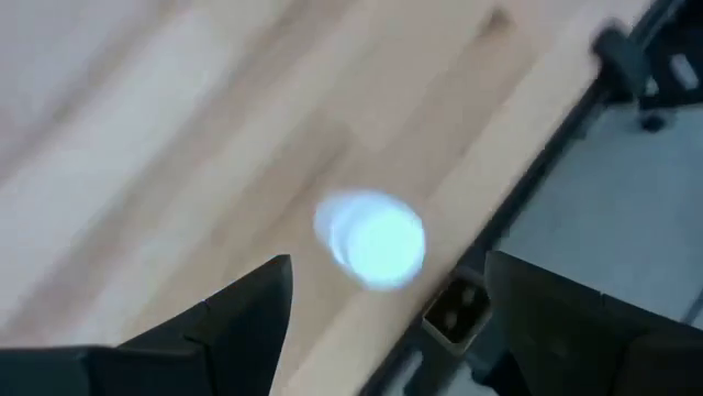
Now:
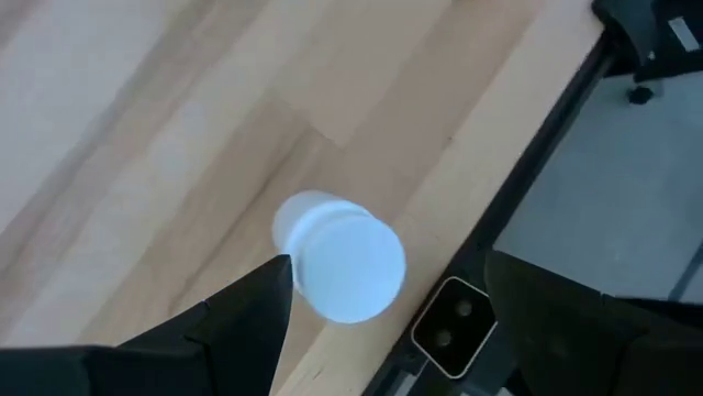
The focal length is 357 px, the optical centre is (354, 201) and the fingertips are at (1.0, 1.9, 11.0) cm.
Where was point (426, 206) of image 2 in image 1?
[443, 205]
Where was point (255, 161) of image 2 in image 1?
[304, 160]
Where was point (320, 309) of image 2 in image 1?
[362, 274]
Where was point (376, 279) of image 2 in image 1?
[403, 252]
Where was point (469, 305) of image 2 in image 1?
[473, 292]
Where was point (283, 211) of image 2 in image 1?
[325, 203]
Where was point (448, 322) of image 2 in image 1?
[456, 305]
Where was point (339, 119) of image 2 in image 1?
[374, 128]
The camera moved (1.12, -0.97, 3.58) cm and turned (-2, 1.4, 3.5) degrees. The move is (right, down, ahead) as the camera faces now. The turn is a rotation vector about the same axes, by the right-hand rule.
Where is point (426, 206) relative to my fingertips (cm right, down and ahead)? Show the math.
Match in image 1: (443, 205)
Lens distortion: small, but there's too little parallax to triangulate reliably
Estimated depth ≈ 19.7 cm
Right of the camera = (x − centre x) × depth / focal length = (426 − 354) × 19.7 / 357 = 4.0 cm
Down from the camera = (y − centre y) × depth / focal length = (206 − 201) × 19.7 / 357 = 0.3 cm
From the fingertips = (right, down, depth) − fingertips = (4.0, 0.3, 19.7) − (1.0, 1.9, 11.0) = (3.0, -1.6, 8.7) cm
Would the fingertips close on that exact spot? no
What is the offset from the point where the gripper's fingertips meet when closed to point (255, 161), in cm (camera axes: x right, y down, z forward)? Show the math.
Match in image 1: (304, 160)
Lens distortion: small
With the camera's turn undone = (304, 160) rotated by (2, -1.4, -3.5) degrees = (292, 151)
Shift in x = 292 − 255 = 37 px
Pixels from centre = 292 − 354 = -62 px
Depth = (focal length × move right − pixels from centre × move ahead) / shift = (357 × 1.12 − (-62) × 3.58) / 37 = (399.84 − (-221.96)) / 37 = 621.8 / 37 = 16.8 cm
Right of the camera = (x − centre x) × depth / focal length = (255 − 354) × 16.8 / 357 = -4.7 cm
Down from the camera = (y − centre y) × depth / focal length = (161 − 201) × 16.8 / 357 = -1.9 cm
From the fingertips = (right, down, depth) − fingertips = (-4.7, -1.9, 16.8) − (1.0, 1.9, 11.0) = (-5.7, -3.8, 5.8) cm
Would the fingertips close on that exact spot? no
